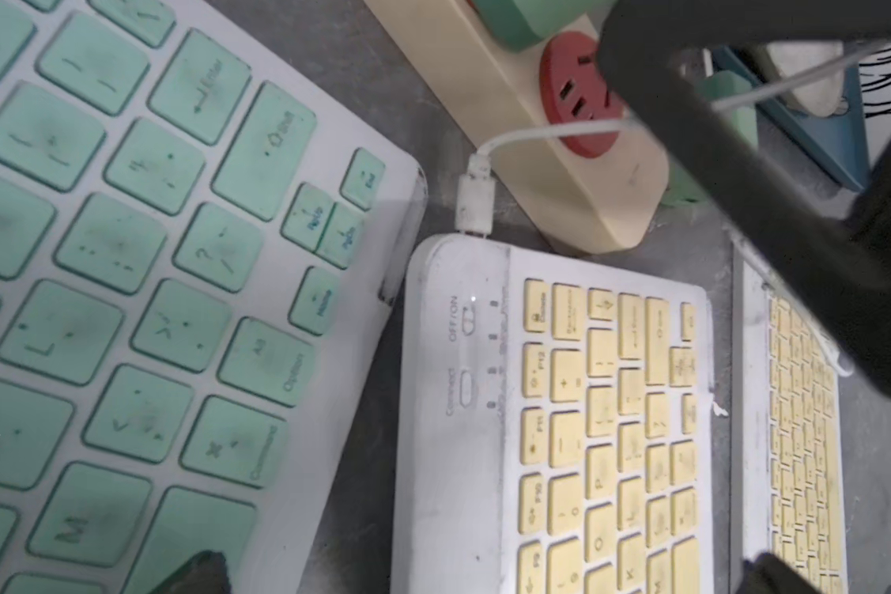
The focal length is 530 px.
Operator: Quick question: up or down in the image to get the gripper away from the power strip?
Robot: down
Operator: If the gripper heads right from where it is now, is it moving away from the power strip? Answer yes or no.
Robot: no
